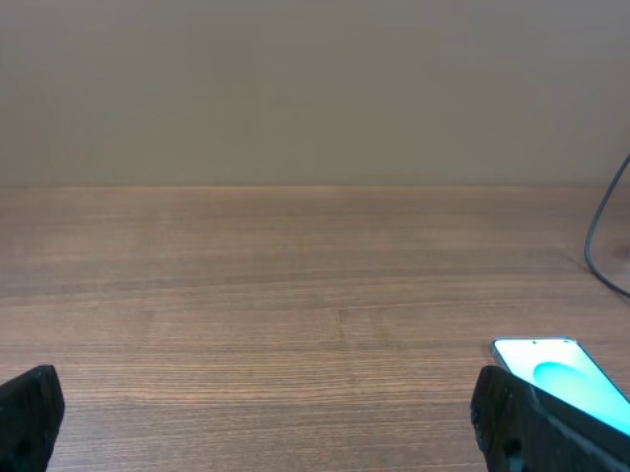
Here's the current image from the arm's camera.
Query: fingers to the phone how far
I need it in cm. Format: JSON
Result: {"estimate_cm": 32.1}
